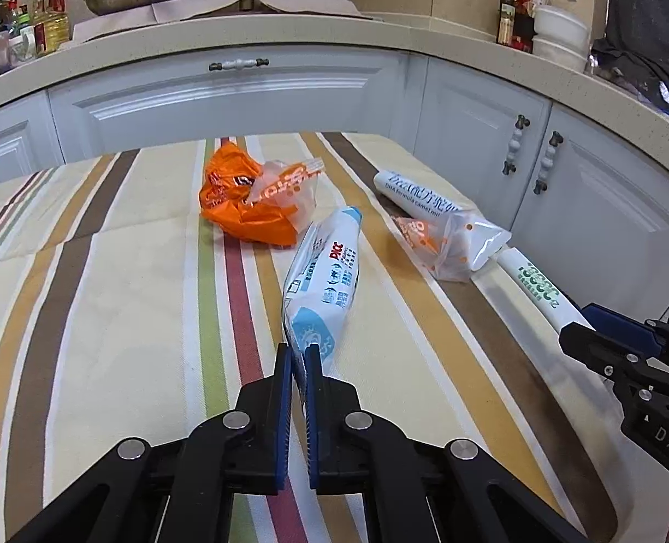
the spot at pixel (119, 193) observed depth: 11.6 inches.
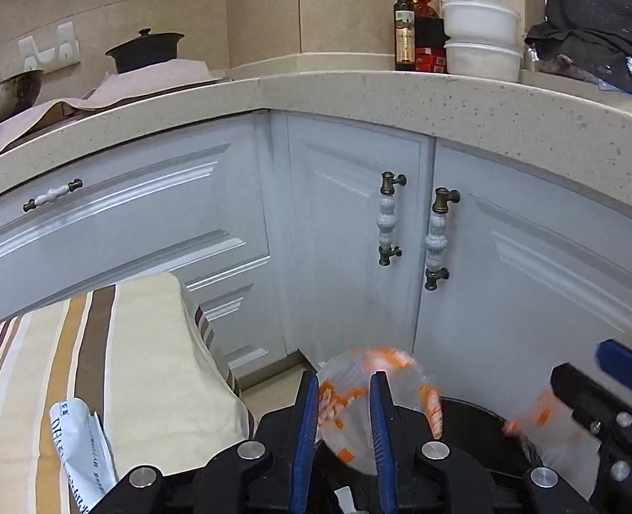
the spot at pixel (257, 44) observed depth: 33.1 inches.
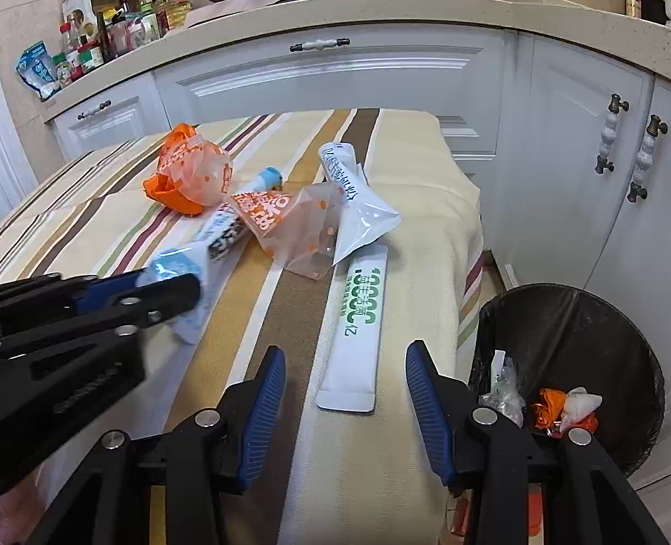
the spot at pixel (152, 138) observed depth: 18.6 inches.
